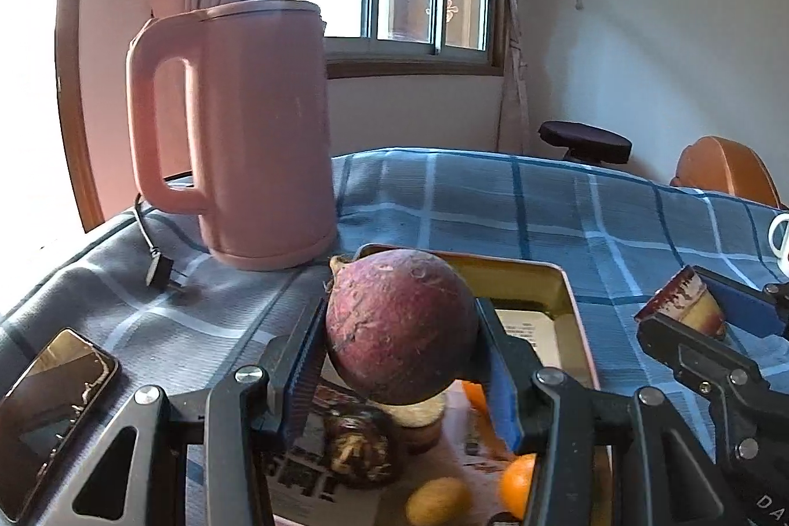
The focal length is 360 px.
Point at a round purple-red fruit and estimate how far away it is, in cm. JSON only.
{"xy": [392, 307], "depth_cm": 8.8}
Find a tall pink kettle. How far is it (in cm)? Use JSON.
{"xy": [260, 140], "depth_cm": 26.5}
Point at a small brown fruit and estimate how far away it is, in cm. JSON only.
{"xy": [437, 501], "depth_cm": 11.1}
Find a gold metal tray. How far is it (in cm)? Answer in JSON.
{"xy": [576, 332], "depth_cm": 18.2}
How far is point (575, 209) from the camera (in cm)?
38.1
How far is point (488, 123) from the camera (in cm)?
230.8
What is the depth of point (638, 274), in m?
0.29
